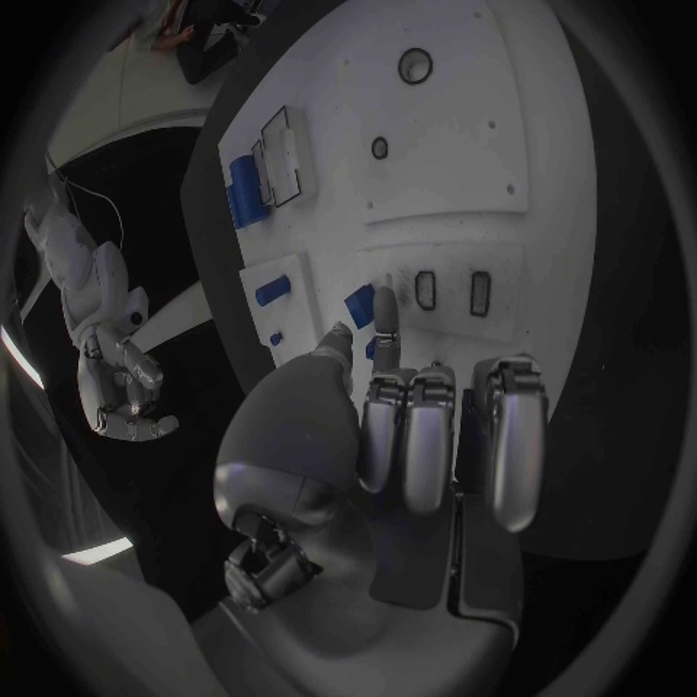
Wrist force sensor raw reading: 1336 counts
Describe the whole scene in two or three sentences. A gray robotic hand reaches over a white table holding pale boards with dark-rimmed openings and several blue pieces. Another robotic hand hangs at the left beside the table. Part of a person is visible in the background at the top left, and the edges of the round view are dark.
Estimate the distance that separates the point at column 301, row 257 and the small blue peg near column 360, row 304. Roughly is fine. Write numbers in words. Nine centimetres
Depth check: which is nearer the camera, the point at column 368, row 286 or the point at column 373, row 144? The point at column 373, row 144
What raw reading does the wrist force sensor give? The wrist force sensor gives a raw reading of 1336 counts.
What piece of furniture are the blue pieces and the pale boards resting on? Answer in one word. Table
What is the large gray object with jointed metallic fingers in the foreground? It is a robotic hand.
